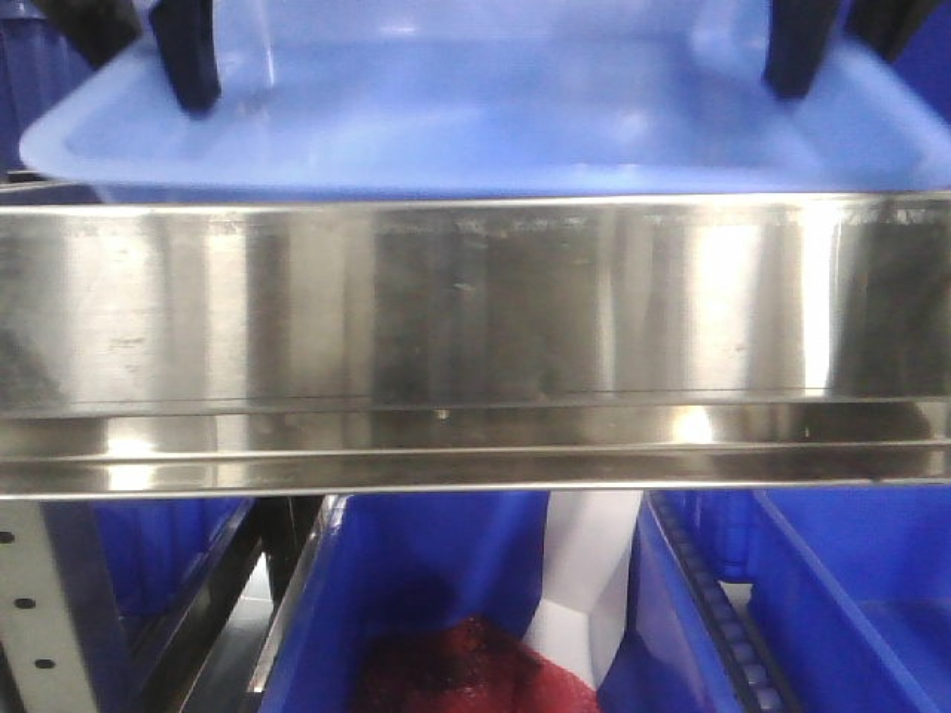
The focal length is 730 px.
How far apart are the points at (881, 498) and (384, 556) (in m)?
0.602
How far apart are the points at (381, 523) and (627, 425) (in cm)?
62.8
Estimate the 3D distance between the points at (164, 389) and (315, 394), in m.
0.050
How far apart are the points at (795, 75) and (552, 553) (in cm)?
64.1
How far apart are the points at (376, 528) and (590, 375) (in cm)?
67.0
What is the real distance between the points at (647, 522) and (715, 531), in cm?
24.1
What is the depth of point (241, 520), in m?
1.136
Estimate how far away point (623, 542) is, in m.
0.804
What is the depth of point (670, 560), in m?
0.706
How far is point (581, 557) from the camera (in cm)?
83.5
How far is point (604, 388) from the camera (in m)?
0.241
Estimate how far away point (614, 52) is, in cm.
43.7
